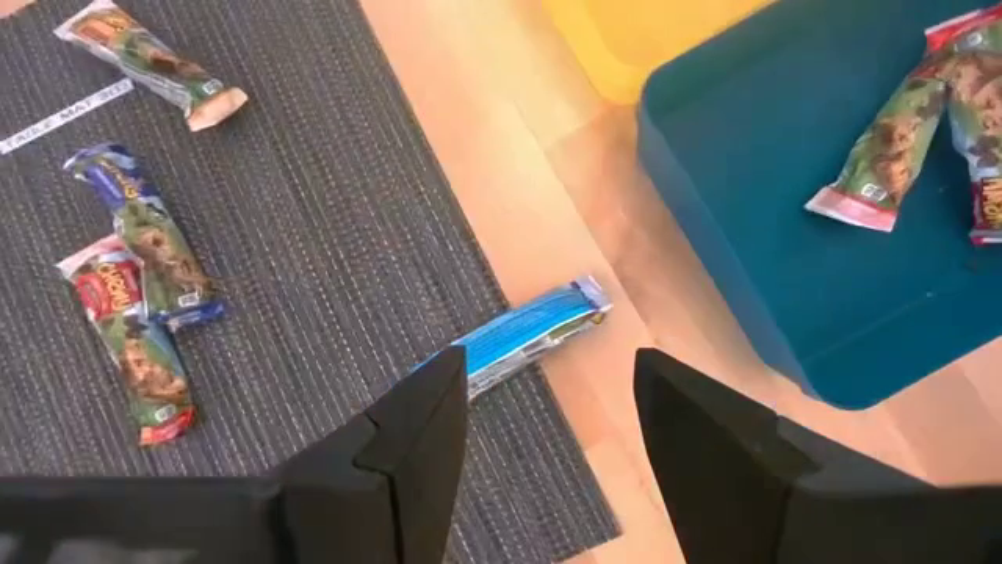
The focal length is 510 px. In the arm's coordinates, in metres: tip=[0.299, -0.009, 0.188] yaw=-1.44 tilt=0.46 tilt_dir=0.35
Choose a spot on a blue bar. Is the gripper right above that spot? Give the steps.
Blue bar: at (517, 339)
Going straight down, the gripper lands at: (555, 344)
Error right in the picture: about -0.021 m
Error up in the picture: about 0.003 m
Picture right, in the arm's axes = (cos(yaw), sin(yaw)) = (cos(-1.44), sin(-1.44)) = (0.130, -0.991)
Picture up, in the arm's axes = (-sin(yaw), cos(yaw)) = (0.991, 0.130)
Move = error right * picture right + error up * picture up = -0.021 * (0.130, -0.991) + 0.003 * (0.991, 0.130) = (0.000, 0.021) m
Goal = tip + move = (0.299, -0.009) + (0.000, 0.021) = (0.299, 0.012) m
Distance to move = sqrt(0.000^2 + 0.021^2) = 0.021 m
Lined up (within 0.02 m)? 0.021 >= 0.02, so no
